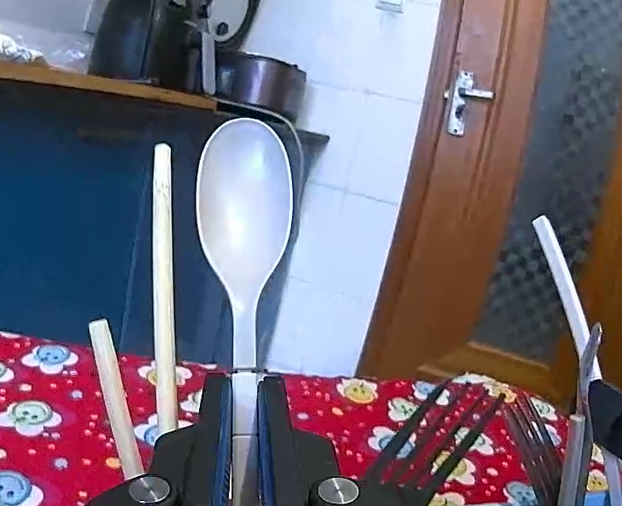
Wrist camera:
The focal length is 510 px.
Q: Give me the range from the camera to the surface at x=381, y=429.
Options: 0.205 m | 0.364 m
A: 0.364 m
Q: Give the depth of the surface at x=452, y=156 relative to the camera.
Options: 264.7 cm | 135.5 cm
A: 135.5 cm
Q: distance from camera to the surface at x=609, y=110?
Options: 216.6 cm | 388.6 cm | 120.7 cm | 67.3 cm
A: 120.7 cm
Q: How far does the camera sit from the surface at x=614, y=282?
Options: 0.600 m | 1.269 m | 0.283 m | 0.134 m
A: 1.269 m
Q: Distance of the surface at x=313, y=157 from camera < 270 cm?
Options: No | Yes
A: Yes
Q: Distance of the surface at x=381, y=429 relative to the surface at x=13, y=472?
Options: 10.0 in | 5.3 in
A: 10.0 in
